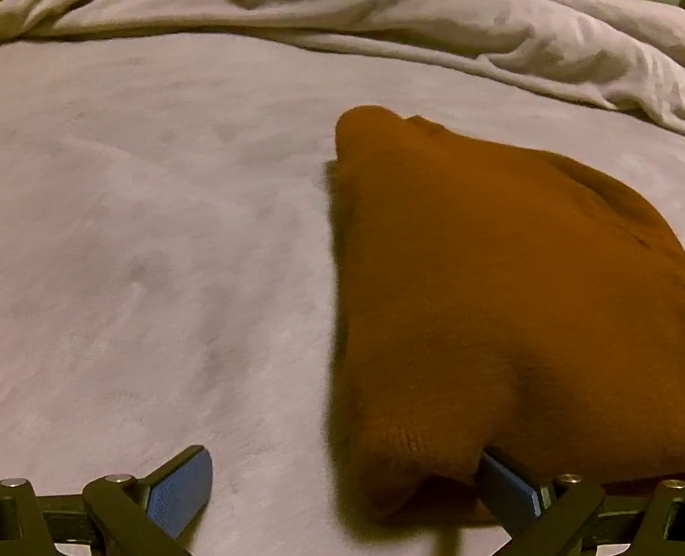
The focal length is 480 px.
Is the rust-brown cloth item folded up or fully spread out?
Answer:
folded up
Which is nearer to us in this shot, the rust-brown knitted garment at 519,309 or the mauve plush bedspread at 82,245? Reply in plain English.
Answer:
The rust-brown knitted garment, I think.
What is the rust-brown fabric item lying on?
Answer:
a pale plush bedspread
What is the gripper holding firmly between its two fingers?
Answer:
nothing
